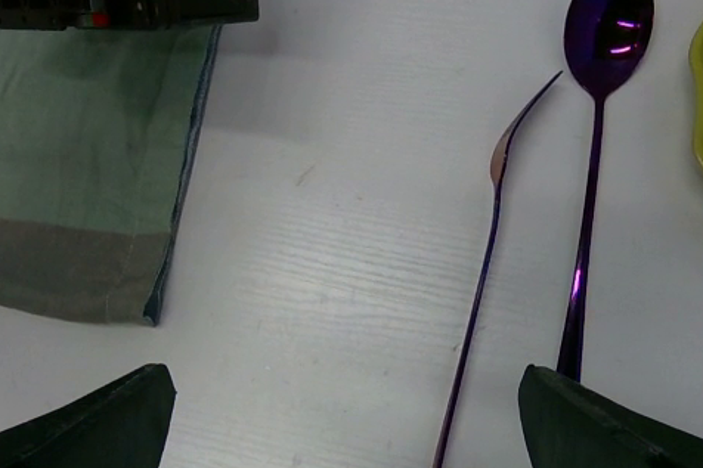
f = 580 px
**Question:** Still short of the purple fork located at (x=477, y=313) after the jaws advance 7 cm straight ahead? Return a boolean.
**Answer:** true

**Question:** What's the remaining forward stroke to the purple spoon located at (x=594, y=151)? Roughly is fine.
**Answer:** approx. 15 cm

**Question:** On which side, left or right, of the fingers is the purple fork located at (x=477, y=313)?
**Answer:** right

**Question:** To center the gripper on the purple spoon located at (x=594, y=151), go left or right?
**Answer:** right

